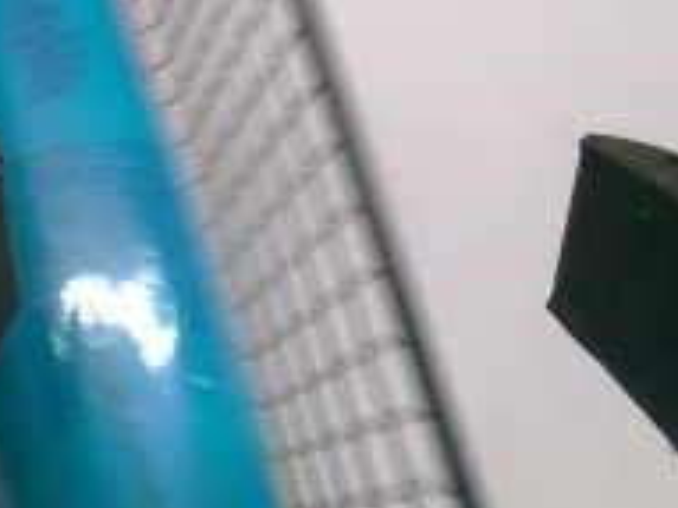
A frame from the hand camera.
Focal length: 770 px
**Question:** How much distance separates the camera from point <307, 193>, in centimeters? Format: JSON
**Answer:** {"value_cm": 23.3}

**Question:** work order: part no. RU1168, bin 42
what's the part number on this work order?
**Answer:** RU1168

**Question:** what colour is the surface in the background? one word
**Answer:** white

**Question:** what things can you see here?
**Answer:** a shiny blue object, a wire mesh basket, dark gripper fingers

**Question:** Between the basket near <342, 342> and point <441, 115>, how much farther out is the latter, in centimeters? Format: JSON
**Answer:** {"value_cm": 5.3}

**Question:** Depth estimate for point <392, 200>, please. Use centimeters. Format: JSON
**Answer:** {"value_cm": 24.9}

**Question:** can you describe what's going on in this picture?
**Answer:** it's a blurry close-up from a gripper, with dark fingers poking in at the left and right edges. a glossy blue object with a bright glare on it sits on the left, next to a dark wire mesh. the rest is a plain pale surface.

